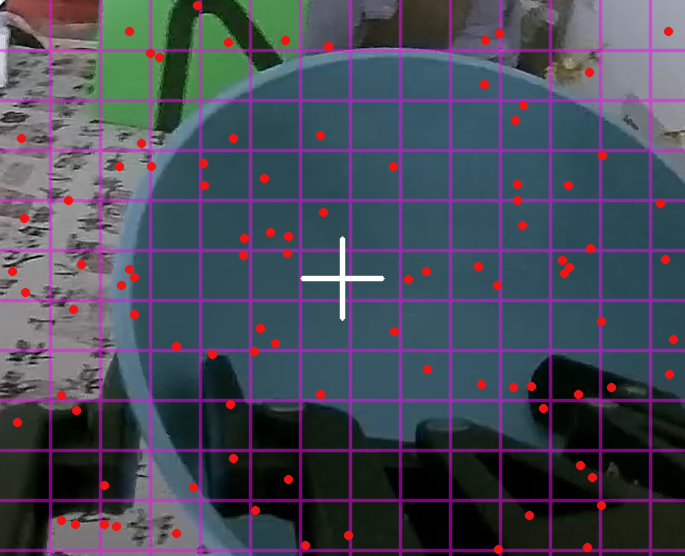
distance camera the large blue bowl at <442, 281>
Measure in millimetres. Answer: 221 mm
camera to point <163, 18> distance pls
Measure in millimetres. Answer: 594 mm
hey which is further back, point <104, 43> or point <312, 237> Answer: Point <104, 43>
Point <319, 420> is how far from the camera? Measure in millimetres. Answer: 103 mm
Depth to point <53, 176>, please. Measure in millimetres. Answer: 553 mm
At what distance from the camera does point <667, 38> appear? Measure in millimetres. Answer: 1600 mm
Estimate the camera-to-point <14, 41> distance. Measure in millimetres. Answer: 773 mm
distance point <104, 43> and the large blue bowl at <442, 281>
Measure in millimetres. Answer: 493 mm
